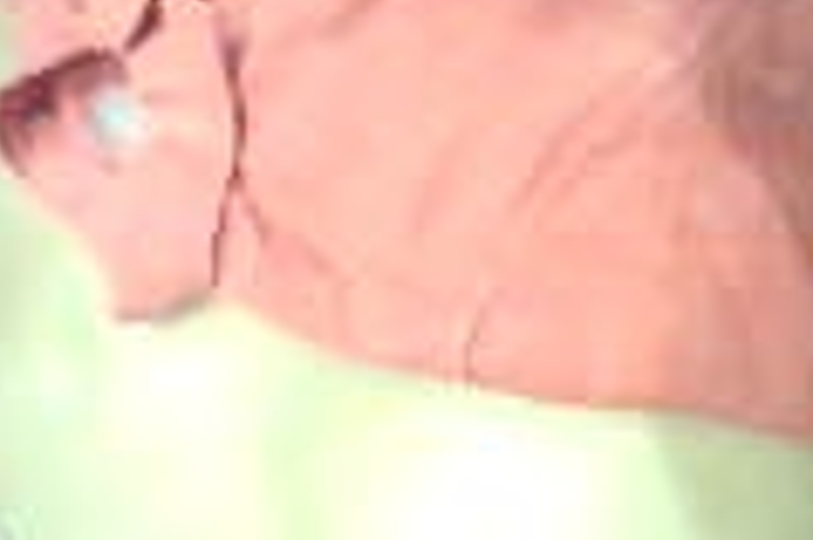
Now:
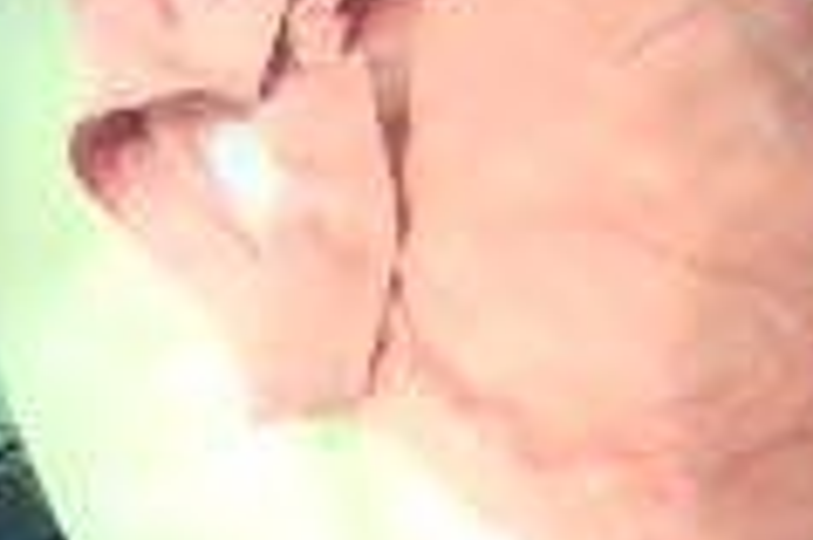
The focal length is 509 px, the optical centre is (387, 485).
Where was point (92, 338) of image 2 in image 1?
[23, 402]
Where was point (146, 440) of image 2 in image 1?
[70, 500]
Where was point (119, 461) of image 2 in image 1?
[48, 519]
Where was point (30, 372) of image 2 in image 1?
out of view
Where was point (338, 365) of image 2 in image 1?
moved
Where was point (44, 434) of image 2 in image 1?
out of view
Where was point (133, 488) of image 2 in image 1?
out of view
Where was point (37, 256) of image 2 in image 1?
out of view
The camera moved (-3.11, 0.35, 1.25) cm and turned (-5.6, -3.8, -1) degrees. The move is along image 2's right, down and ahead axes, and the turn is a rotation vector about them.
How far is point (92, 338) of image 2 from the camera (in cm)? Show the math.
Match in image 1: (23, 402)
Lens distortion: too large to triangulate
Depth ≈ 25.1 cm
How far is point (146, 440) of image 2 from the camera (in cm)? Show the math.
Match in image 1: (70, 500)
Lens distortion: too large to triangulate
Depth ≈ 25.0 cm
